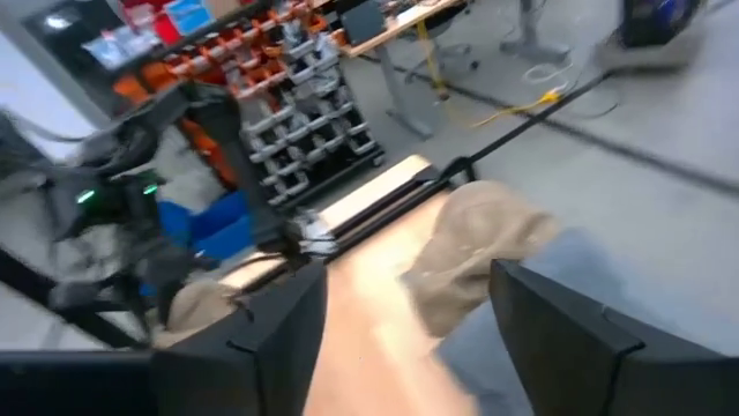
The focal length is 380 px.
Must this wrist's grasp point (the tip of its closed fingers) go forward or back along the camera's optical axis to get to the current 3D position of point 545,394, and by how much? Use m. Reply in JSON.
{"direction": "back", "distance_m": 0.031}

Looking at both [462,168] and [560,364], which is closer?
[560,364]

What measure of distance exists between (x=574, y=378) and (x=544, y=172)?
217.4cm

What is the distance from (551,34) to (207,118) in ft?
10.932

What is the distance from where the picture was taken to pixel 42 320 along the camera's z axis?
2838mm

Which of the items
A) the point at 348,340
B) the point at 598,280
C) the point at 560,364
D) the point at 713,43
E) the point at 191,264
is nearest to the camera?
the point at 560,364

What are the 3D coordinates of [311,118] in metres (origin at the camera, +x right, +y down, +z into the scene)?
(-0.402, -0.606, 2.461)

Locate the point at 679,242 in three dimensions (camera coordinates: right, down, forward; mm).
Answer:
(1226, 127, 1469)

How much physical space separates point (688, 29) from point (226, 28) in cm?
261.3

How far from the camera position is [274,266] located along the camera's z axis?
0.871 m

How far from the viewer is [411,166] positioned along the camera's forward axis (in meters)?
0.963

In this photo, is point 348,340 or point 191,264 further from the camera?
point 348,340

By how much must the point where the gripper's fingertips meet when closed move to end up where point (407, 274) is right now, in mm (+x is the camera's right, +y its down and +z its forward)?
(40, 75, 433)

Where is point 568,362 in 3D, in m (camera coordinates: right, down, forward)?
(0.037, 0.029, 0.070)

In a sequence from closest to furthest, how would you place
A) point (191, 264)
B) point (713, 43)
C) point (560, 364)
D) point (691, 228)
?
point (560, 364), point (191, 264), point (691, 228), point (713, 43)

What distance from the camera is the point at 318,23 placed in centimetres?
224.5

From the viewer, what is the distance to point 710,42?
7.427ft

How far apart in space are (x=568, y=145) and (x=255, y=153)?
1.872 metres

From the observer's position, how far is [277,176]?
7.966 feet

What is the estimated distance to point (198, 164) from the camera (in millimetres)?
2876

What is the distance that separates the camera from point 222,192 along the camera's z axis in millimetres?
3006

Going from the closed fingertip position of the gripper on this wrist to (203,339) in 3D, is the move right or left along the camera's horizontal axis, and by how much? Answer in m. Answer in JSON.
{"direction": "left", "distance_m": 0.038}

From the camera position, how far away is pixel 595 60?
2.456 m

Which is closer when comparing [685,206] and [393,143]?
[685,206]

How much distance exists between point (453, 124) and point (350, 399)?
7.900 ft

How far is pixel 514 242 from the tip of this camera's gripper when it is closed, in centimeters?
32.1

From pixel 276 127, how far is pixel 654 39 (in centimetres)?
231.1
